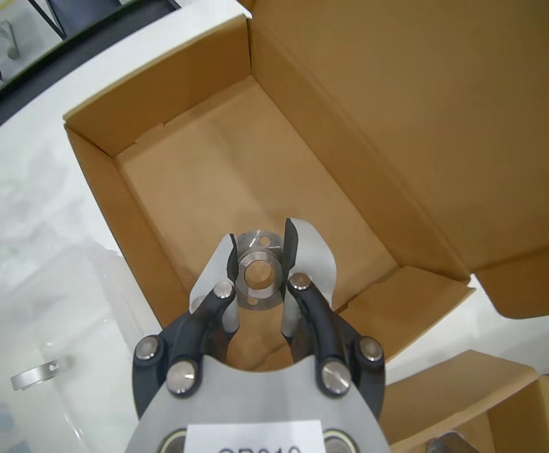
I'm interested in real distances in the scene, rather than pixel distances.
d(the spot at pixel (x=390, y=379), the spot at pixel (x=169, y=18)): 55.4 cm.
farther from viewpoint the metal flange near (x=257, y=274) vs the spot at pixel (x=268, y=72): The spot at pixel (x=268, y=72).
the metal flange near (x=257, y=274) to the spot at pixel (x=268, y=72) dist: 21.5 cm.
depth of the spot at pixel (x=378, y=291): 19.4 cm.
